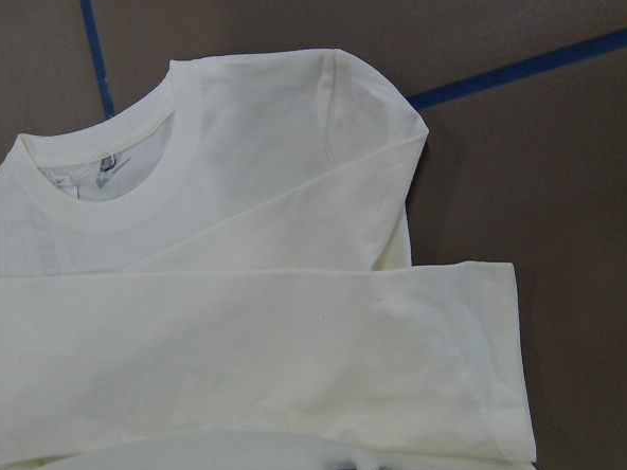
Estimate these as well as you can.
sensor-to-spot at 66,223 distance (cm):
41
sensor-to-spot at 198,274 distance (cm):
37
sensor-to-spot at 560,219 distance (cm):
29
